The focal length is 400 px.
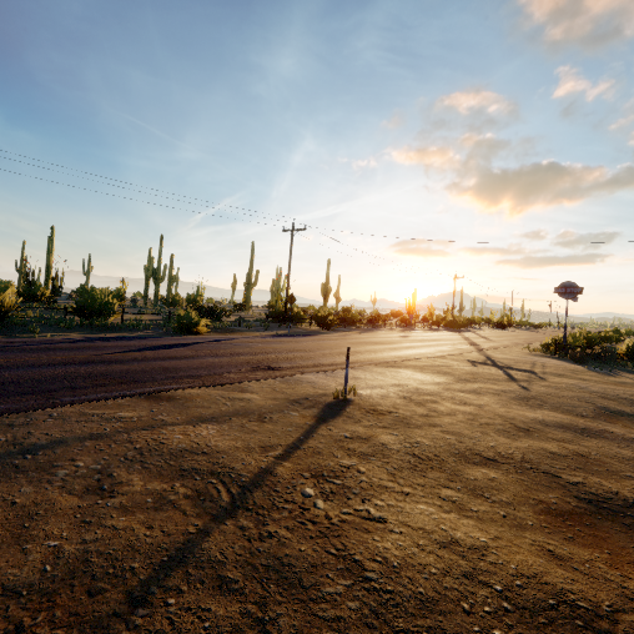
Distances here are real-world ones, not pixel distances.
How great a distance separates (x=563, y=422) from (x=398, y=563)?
7.45 m

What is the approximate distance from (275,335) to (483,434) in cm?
1609

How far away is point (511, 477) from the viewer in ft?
19.0

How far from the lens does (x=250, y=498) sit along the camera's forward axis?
4147 millimetres

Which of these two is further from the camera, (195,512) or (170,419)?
(170,419)

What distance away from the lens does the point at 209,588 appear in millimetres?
2863

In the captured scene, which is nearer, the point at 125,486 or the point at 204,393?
the point at 125,486

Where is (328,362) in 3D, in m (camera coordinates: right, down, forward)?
(0.33, 1.52, 13.43)

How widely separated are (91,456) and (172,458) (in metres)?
0.92

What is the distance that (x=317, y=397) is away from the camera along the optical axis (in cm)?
864

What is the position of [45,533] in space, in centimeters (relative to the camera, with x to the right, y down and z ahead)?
(-221, 176, 315)

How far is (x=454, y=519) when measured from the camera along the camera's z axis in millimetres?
4355

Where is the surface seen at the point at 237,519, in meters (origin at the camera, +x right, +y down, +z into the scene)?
(-0.76, 1.89, 3.75)

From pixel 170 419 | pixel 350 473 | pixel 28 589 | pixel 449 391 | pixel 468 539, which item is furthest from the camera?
pixel 449 391

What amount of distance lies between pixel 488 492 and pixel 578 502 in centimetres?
115

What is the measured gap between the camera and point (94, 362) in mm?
9611

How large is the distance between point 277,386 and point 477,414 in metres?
4.35

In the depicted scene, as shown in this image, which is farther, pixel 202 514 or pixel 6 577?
pixel 202 514

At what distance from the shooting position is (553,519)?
4792mm

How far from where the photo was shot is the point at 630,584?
3758 millimetres

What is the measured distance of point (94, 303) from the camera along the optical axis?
18625mm

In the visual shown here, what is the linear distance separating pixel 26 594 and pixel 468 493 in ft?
14.7

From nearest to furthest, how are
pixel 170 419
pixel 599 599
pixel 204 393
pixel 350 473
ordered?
pixel 599 599 → pixel 350 473 → pixel 170 419 → pixel 204 393
